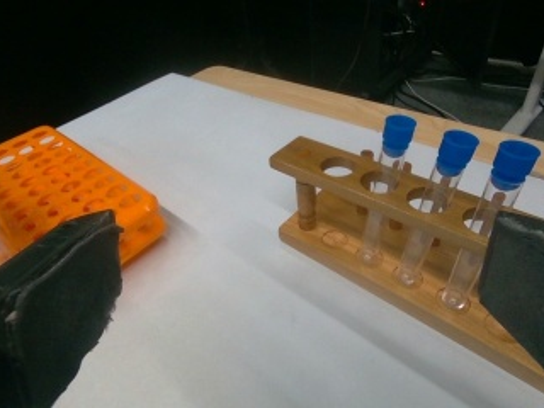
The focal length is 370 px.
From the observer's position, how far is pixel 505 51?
1.885 meters

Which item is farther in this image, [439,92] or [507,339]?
[439,92]

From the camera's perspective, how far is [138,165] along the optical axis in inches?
16.83

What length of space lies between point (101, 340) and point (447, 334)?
23.4 cm

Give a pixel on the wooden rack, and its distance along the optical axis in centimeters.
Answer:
(446, 218), 19.6 centimeters

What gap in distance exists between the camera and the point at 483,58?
4.780 feet

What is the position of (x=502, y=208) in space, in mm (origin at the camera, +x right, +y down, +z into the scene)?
(112, 2, 182)

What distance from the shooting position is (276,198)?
0.356 metres

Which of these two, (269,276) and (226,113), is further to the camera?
(226,113)

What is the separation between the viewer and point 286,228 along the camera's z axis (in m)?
0.303

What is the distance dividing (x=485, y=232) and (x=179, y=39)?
55.89 inches

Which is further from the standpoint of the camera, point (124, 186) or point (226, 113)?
point (226, 113)

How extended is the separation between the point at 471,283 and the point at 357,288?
0.076m

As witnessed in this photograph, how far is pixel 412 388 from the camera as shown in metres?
0.215

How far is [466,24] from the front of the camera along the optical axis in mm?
1559

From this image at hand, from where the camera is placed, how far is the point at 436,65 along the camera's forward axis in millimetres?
1999

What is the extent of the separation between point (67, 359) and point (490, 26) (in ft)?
5.590

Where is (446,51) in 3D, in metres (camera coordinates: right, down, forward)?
(0.838, -0.733, 1.794)
